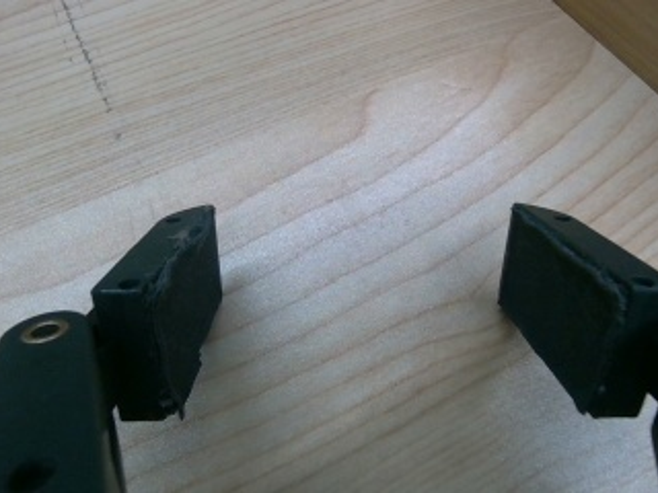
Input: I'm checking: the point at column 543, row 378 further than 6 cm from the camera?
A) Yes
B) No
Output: A)
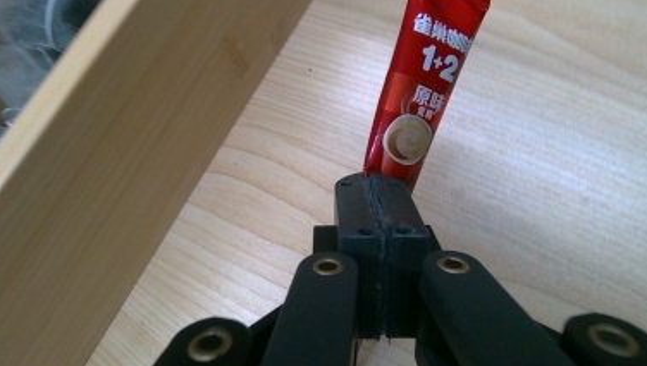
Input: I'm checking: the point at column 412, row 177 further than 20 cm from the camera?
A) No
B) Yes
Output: A)
